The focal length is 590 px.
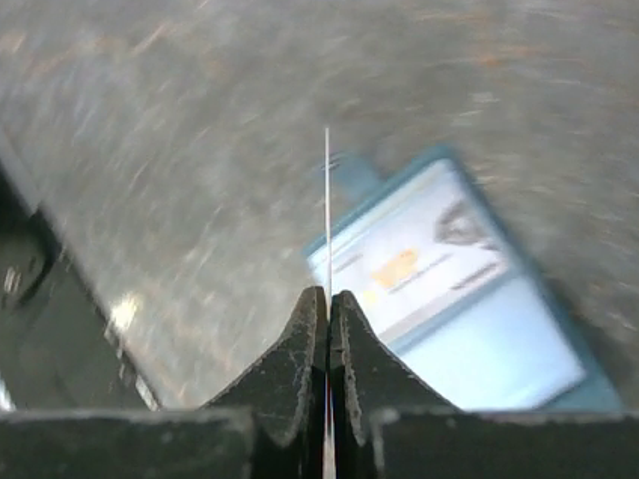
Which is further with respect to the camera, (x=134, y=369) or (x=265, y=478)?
(x=134, y=369)

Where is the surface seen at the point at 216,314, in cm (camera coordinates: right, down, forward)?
(-6.6, 4.8, 38.1)

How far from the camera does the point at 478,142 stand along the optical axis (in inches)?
12.14

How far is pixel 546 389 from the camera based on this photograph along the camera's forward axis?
0.816 feet

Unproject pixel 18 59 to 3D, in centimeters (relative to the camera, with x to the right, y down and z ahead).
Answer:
(-25.4, -15.2, 50.1)

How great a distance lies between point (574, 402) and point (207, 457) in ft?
0.831

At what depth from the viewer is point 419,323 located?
11.97 inches

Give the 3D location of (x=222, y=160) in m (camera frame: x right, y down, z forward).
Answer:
(-0.063, -0.052, 0.389)

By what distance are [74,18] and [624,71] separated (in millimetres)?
405

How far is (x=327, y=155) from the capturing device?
351 millimetres

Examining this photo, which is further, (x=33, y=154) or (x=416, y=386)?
(x=33, y=154)

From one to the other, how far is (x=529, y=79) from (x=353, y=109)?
10.0 centimetres

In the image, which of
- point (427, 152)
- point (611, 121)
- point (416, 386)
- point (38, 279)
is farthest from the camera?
point (38, 279)

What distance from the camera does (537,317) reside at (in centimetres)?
26.6

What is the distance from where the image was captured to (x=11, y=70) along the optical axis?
1.655 feet

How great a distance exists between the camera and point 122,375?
1.357 ft

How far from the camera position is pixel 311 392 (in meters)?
0.085

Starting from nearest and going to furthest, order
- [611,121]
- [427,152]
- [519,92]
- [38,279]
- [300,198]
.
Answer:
[611,121] < [519,92] < [427,152] < [300,198] < [38,279]

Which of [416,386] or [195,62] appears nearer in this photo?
[416,386]

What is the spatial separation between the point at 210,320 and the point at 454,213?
17.5 centimetres

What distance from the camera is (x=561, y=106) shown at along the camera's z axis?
11.40 inches

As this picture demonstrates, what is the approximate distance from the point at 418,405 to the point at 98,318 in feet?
1.291

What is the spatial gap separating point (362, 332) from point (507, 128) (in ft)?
0.730
